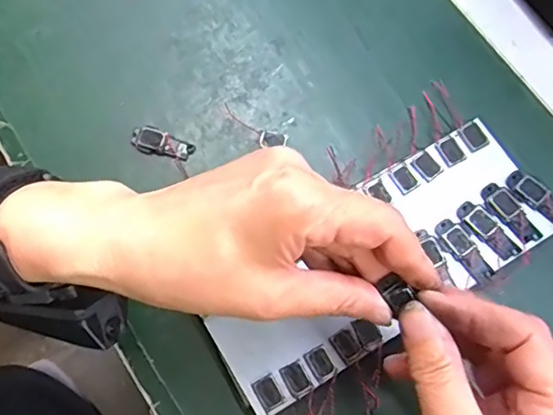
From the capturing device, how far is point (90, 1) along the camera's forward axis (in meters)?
0.376

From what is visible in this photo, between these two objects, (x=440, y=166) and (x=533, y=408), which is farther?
(x=440, y=166)

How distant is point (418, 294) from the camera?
23.6 centimetres

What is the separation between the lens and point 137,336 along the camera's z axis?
0.316m

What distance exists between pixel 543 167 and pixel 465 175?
6.1 centimetres

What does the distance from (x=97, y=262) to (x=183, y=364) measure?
0.391 ft

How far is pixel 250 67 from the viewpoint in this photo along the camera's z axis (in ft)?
1.180

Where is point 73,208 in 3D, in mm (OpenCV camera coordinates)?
(-87, 1, 235)

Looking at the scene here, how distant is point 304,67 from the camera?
1.178 ft

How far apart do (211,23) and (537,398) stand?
0.292m

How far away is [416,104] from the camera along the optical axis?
13.57 inches

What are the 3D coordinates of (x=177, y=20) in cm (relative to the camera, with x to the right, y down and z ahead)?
(-6.7, -12.6, 37.0)

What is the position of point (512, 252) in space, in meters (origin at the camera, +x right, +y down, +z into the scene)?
(0.133, 0.025, 0.310)

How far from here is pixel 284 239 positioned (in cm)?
20.7

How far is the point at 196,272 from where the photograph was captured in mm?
213

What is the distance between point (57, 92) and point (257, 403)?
0.232m

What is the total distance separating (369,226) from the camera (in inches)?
8.42

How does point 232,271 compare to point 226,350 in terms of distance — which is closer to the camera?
point 232,271

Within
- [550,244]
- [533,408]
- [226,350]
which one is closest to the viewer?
[533,408]

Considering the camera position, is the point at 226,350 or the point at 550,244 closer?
the point at 226,350

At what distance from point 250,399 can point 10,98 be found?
0.244 meters

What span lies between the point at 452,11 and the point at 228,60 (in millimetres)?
155

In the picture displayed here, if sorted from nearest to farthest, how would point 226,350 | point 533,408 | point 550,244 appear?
point 533,408 → point 226,350 → point 550,244
